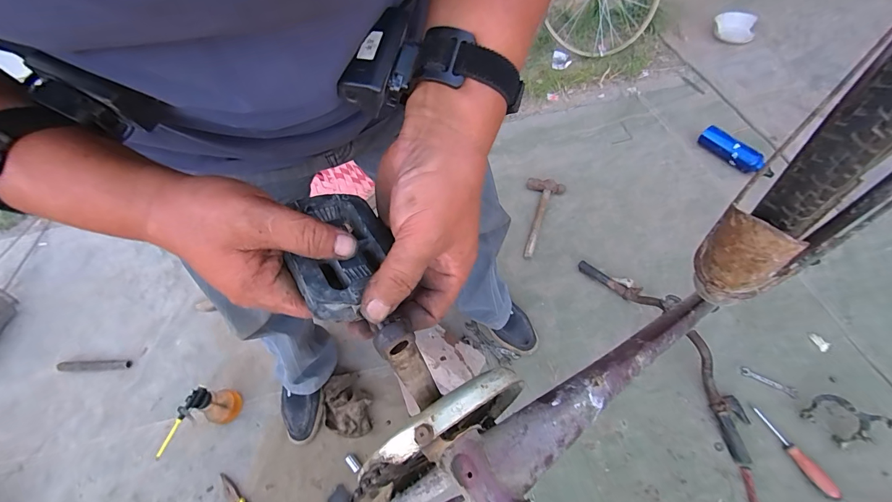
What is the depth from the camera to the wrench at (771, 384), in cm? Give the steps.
Opposite edges: (739, 368), (797, 395)
Real size parallel to the image plane ≈ 14.4 cm
Apparent size = √((797 - 739)² + (395 - 368)²) = 64 px
Focal length ≈ 380 px
Depth = focal length · real size / apparent size = 380 · 14.4 / 64 = 85.5 cm
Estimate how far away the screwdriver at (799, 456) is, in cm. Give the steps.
Opposite edges: (750, 406), (842, 498)
Real size parallel to the image plane ≈ 26.5 cm
Apparent size = √((842 - 750)² + (498 - 406)²) = 130 px
Depth = focal length · real size / apparent size = 380 · 26.5 / 130 = 77.5 cm
